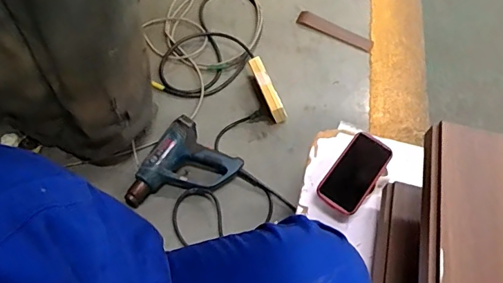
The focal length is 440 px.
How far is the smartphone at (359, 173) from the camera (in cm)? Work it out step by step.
Edge pixels: (380, 140), (331, 206)
Physical size across the view ~ 15.6 cm
Apparent size = sqrt((380 - 331)**2 + (206 - 140)**2) = 82 px
Distance from the camera = focal length * physical size / apparent size = 440 * 15.6 / 82 = 83.7 cm
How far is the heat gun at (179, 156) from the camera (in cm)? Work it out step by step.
Edge pixels: (194, 122), (129, 205)
Physical size across the view ~ 24.7 cm
Apparent size = sqrt((194 - 129)**2 + (205 - 122)**2) = 105 px
Distance from the camera = focal length * physical size / apparent size = 440 * 24.7 / 105 = 103.5 cm
